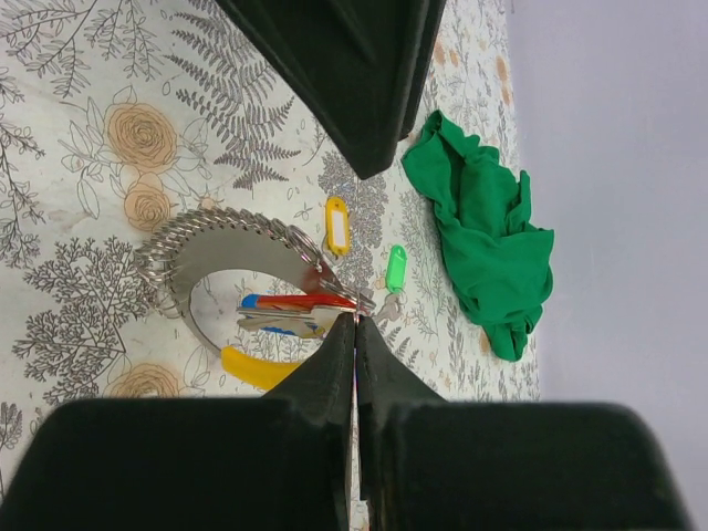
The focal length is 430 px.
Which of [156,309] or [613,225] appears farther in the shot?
[613,225]

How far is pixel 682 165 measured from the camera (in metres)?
0.564

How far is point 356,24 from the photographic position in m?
0.110

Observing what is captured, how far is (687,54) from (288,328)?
67.2 cm

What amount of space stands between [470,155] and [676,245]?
33.2 cm

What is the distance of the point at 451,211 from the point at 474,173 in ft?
0.152

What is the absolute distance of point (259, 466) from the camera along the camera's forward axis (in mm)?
31

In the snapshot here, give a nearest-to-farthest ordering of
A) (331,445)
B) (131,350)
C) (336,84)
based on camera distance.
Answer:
(331,445) → (336,84) → (131,350)

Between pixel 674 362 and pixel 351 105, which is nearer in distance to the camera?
pixel 351 105

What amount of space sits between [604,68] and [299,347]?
61.1 centimetres

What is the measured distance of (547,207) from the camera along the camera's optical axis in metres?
0.679

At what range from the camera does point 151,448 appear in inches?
1.25

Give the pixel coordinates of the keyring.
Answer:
(217, 238)

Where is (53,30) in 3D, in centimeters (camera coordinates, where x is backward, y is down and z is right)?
(-21.2, -11.9, -15.1)

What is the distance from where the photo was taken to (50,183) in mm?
207

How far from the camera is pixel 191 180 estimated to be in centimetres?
26.2

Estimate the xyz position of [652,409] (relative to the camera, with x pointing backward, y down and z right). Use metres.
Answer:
(-0.596, 0.194, 0.409)

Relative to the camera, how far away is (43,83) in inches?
8.17
